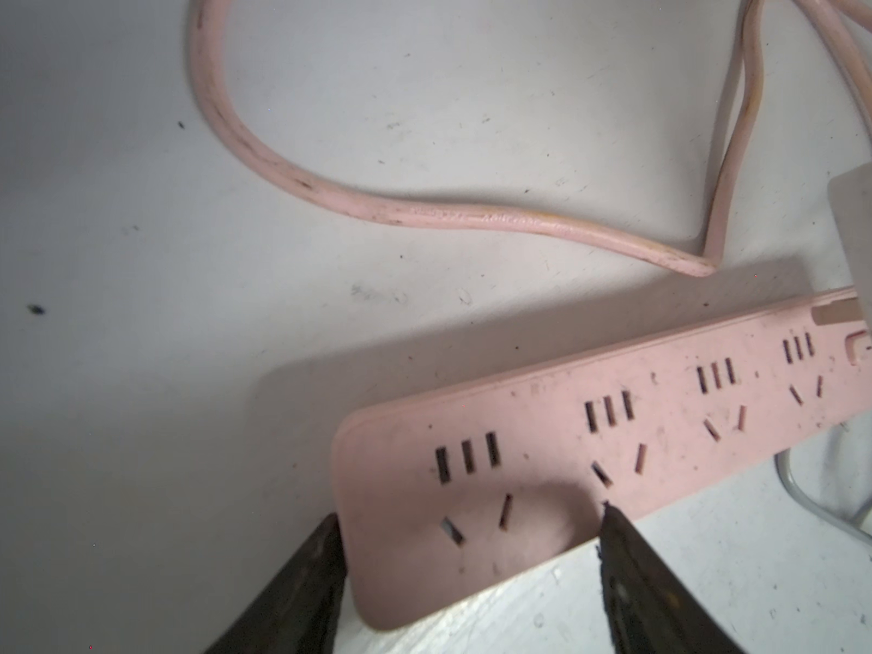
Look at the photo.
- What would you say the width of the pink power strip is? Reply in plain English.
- The true width of the pink power strip is 4.5 cm.
